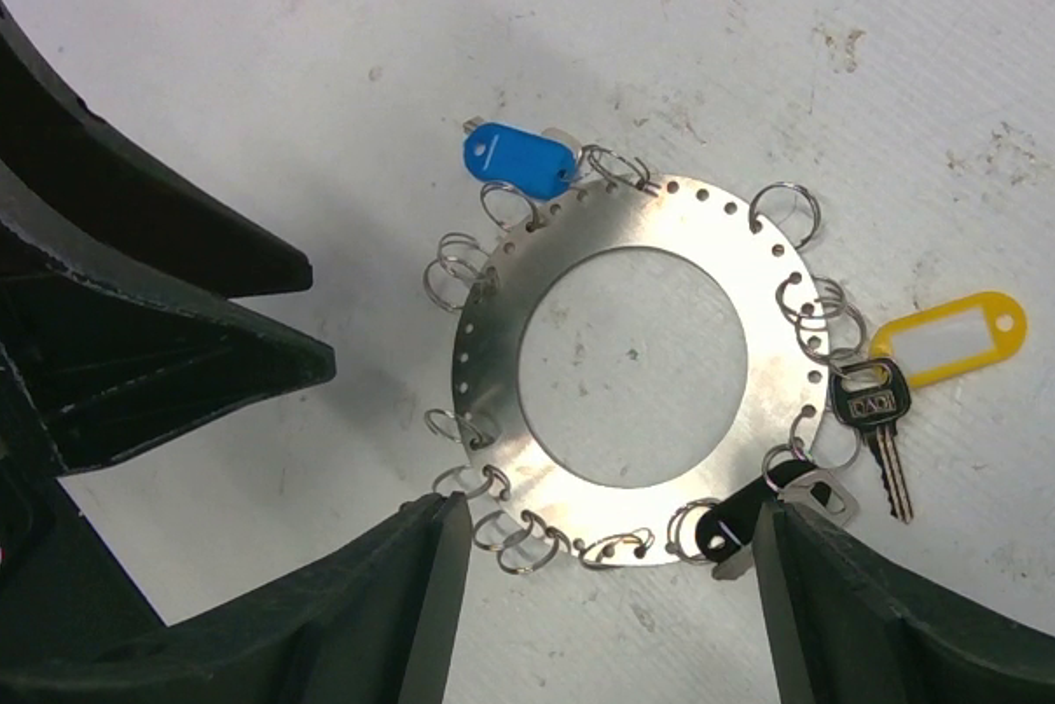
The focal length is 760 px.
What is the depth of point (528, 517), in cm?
27.8
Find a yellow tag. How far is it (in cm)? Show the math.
Position in the image: (952, 339)
Edges: (893, 357), (1023, 316)
Apparent size = sqrt((1023 - 893)^2 + (357 - 316)^2) = 136 px
Physical size: about 4.1 cm
Distance = focal length * physical size / apparent size = 760 * 4.1 / 136 = 22.9 cm
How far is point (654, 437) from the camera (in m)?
0.268
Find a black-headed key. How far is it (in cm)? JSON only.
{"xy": [868, 385], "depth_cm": 24.4}
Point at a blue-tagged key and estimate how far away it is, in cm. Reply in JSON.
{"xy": [519, 158], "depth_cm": 28.6}
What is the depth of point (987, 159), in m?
0.243
